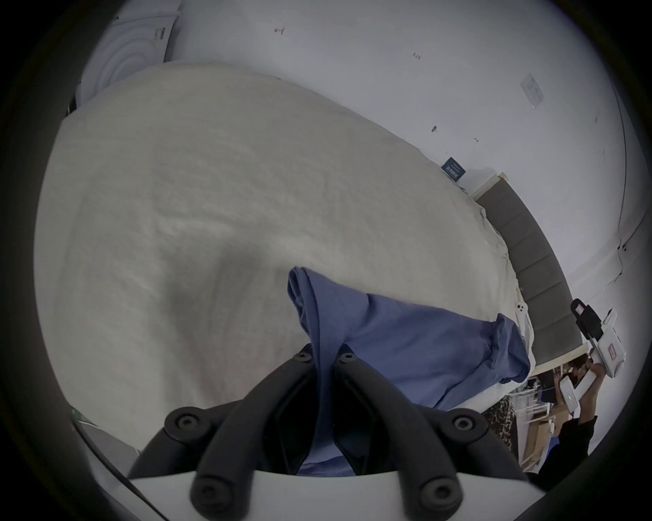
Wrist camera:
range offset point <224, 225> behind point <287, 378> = 11.2 centimeters.
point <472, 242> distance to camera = 54.9 centimeters.
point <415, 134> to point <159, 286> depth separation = 74.3 centimeters.
